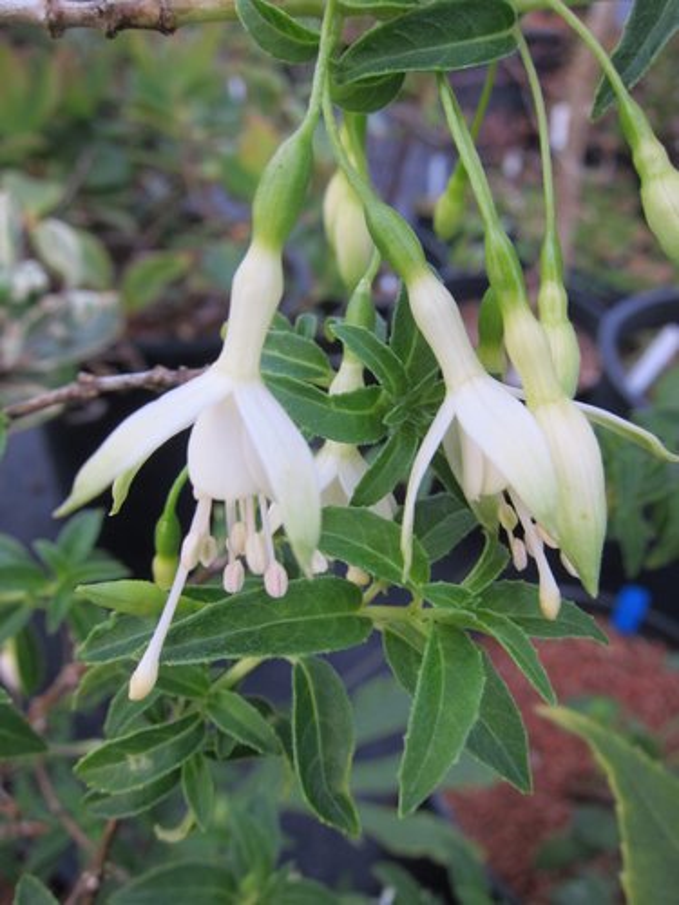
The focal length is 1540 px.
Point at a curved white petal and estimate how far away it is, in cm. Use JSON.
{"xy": [576, 487], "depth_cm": 15.8}
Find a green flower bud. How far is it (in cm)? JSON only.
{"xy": [558, 317], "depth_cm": 17.7}
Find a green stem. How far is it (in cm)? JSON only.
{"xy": [540, 133], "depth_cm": 18.3}
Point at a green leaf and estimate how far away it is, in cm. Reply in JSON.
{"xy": [272, 623], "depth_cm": 16.2}
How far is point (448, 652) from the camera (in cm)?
16.3
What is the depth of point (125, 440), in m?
0.15
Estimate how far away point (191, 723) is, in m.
0.19
